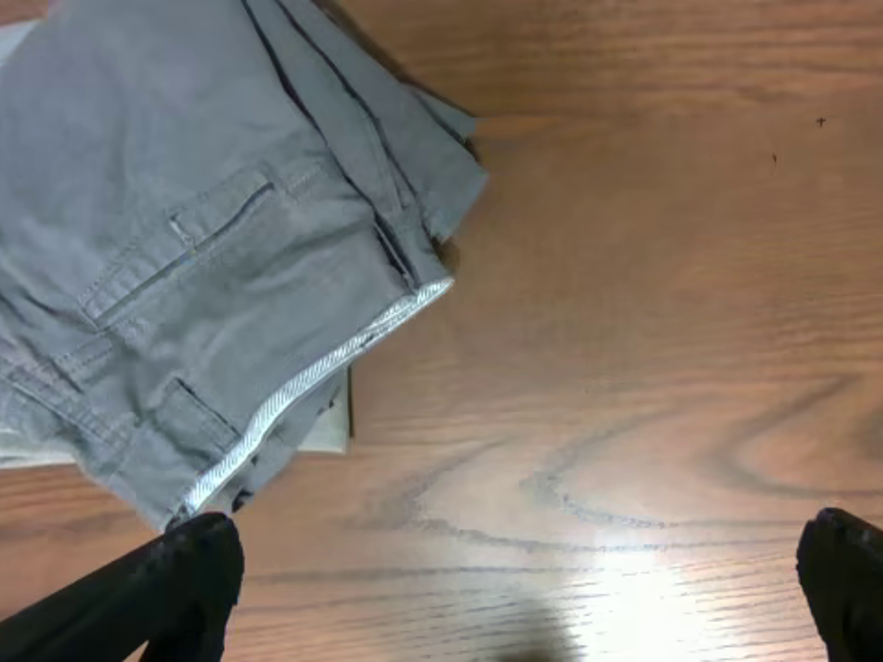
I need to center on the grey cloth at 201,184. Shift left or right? Left
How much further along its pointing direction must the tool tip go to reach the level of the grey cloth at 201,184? ~25.3 centimetres
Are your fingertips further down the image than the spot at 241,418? Yes
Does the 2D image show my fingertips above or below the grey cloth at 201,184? Below
